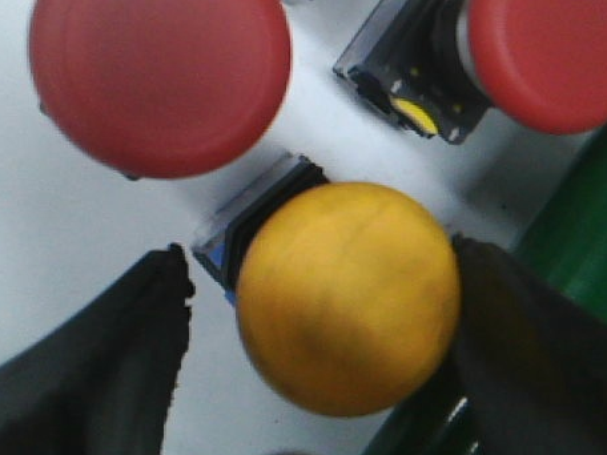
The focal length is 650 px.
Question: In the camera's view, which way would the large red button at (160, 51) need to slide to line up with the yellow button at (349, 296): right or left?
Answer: right

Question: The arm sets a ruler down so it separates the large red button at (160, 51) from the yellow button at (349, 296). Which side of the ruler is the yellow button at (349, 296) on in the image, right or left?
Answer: right

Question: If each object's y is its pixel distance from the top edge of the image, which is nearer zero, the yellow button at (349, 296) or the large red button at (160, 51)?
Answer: the large red button

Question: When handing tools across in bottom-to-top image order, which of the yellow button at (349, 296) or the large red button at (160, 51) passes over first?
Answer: the yellow button

